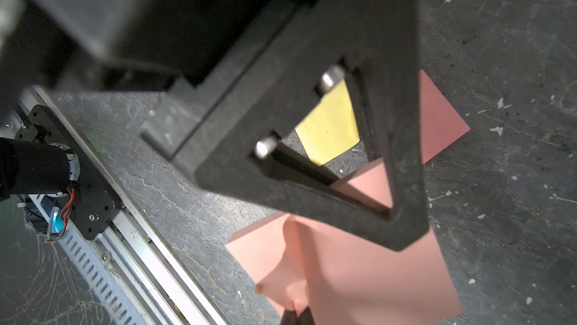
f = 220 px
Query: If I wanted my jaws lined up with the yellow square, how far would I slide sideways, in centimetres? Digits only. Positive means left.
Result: -2.7
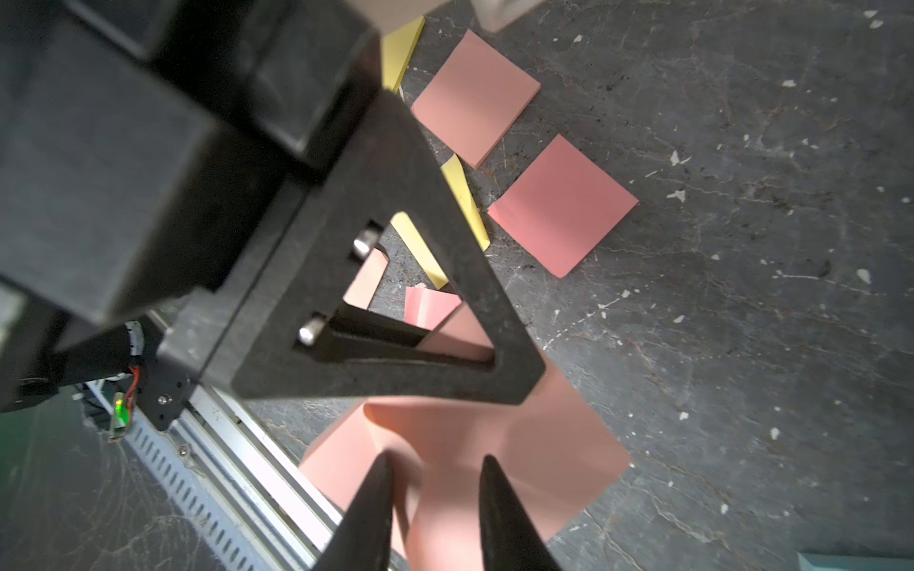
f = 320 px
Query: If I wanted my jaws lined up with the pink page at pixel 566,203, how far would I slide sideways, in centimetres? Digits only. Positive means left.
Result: -9.3
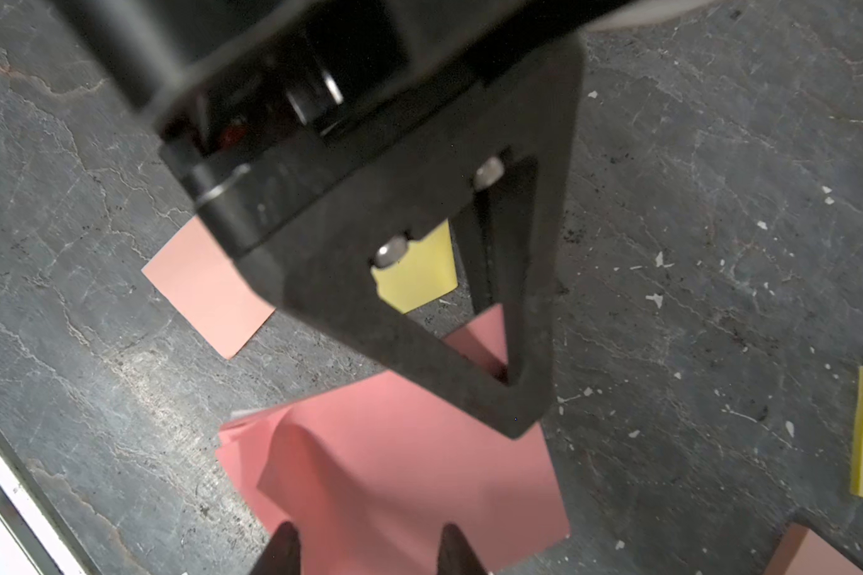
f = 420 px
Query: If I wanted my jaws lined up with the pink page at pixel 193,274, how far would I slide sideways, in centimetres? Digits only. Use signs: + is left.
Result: +11.1
